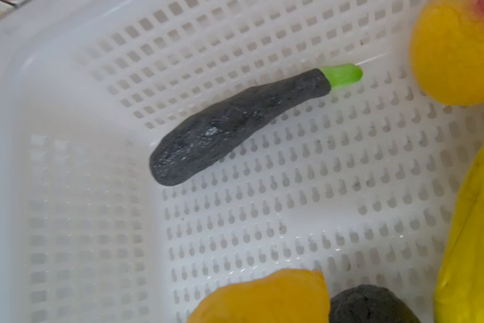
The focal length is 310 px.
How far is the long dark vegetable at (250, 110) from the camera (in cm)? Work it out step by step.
Physical size: about 14.7 cm
Endpoints: (150, 169), (327, 67)
Apparent size = sqrt((327 - 150)^2 + (169 - 67)^2) = 204 px
Distance from the camera = focal length * physical size / apparent size = 310 * 14.7 / 204 = 22.3 cm
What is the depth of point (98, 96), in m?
0.222
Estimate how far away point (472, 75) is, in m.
0.159
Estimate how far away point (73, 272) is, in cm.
19.9
